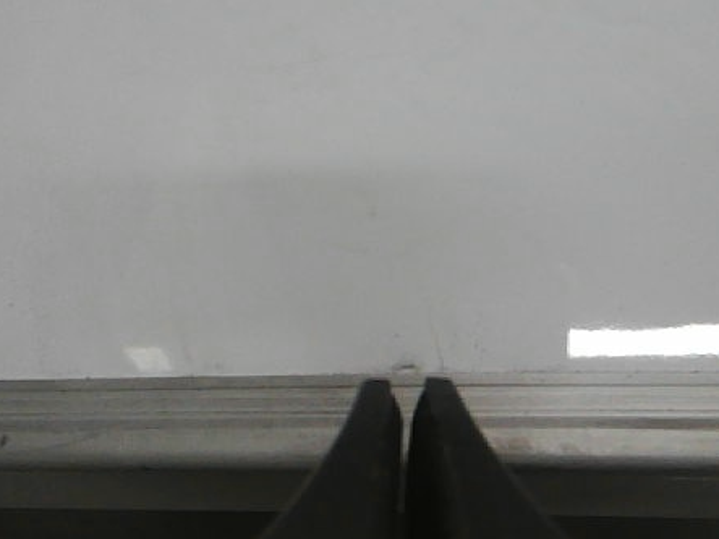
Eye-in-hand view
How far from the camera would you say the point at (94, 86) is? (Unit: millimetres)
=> roughly 209 mm
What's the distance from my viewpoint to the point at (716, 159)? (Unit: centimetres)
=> roughly 17.8 cm
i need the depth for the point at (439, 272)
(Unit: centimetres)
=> roughly 19.2 cm
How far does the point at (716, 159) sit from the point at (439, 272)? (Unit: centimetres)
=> roughly 6.9 cm
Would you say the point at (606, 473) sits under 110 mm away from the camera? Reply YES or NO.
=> NO
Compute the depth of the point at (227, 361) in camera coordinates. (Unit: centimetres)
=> roughly 20.3 cm
